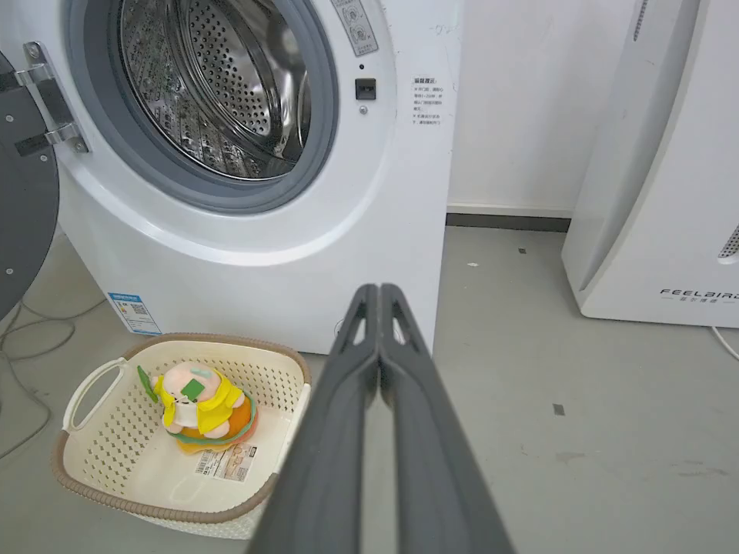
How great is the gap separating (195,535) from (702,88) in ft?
2.921

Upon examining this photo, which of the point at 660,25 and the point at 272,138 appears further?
the point at 272,138

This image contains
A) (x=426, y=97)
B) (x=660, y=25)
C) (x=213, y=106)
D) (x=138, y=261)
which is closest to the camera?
(x=426, y=97)

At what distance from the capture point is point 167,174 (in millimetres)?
542

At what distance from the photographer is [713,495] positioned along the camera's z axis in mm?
505

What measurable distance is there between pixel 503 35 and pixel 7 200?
0.866m

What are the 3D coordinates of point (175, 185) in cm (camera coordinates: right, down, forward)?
(-28.0, -13.3, 54.3)

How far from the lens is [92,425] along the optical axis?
0.509 metres

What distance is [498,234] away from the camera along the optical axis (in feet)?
3.373

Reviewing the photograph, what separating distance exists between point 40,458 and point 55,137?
1.692 feet

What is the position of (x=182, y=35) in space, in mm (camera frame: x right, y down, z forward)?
(-368, -477, 730)

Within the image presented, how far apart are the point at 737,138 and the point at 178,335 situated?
84.6 cm

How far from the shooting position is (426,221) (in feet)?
1.584

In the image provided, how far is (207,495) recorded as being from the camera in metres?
0.545

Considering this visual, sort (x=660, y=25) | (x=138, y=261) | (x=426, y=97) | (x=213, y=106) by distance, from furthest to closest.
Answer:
(x=213, y=106) → (x=138, y=261) → (x=660, y=25) → (x=426, y=97)

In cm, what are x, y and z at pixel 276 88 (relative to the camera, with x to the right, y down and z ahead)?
(-19.6, -39.9, 79.3)

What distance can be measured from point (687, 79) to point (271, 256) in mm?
608

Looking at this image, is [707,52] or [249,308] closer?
[707,52]

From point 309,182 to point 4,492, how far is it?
2.222ft

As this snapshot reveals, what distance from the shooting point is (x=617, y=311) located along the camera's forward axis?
0.735m

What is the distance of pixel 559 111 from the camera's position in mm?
816

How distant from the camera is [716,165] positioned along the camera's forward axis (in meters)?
0.512

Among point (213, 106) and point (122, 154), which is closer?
point (122, 154)
